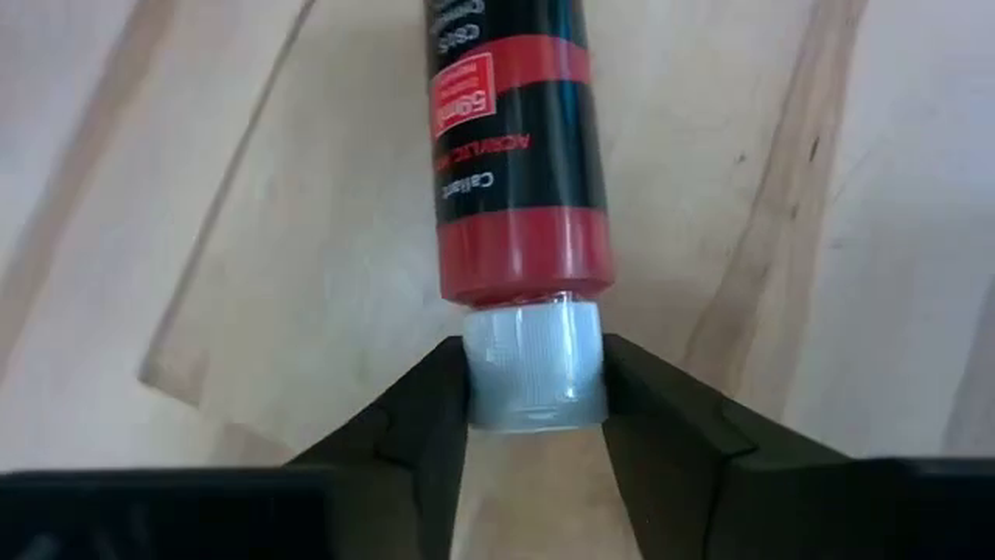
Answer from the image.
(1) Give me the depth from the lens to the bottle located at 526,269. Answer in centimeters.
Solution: Roughly 9 centimeters.
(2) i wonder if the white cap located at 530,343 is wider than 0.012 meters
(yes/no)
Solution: Yes.
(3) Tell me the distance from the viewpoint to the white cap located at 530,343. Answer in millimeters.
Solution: Roughly 91 millimeters.
